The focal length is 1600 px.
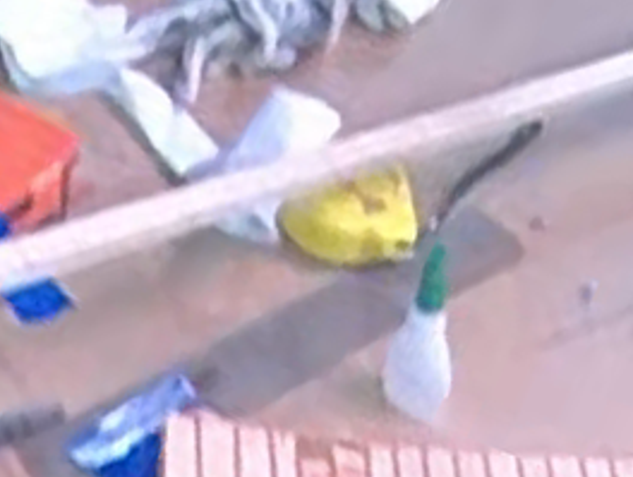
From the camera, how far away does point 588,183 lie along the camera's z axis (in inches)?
33.89

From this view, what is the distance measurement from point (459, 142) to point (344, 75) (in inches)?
5.99

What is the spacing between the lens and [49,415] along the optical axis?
730mm

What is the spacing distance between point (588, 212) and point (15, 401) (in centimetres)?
31.2

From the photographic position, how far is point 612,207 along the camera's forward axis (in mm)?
844

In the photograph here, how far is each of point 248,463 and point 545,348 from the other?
7.40 inches

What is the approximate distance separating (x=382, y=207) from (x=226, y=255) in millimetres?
84

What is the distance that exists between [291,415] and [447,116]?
0.173m

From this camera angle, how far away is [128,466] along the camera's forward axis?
709 millimetres

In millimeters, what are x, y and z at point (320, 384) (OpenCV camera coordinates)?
(2, 70, 759)

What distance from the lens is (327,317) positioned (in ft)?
2.630

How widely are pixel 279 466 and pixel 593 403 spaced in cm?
19.3

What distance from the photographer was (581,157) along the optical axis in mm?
879

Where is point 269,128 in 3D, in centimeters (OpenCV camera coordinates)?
(-2.3, -5.4, 79.1)

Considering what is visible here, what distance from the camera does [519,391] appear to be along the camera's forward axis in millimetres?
787

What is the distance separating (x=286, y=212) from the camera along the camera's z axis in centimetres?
81.4

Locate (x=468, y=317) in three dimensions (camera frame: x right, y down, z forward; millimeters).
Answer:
(76, 39, 789)

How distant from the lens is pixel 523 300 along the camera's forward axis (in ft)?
2.607
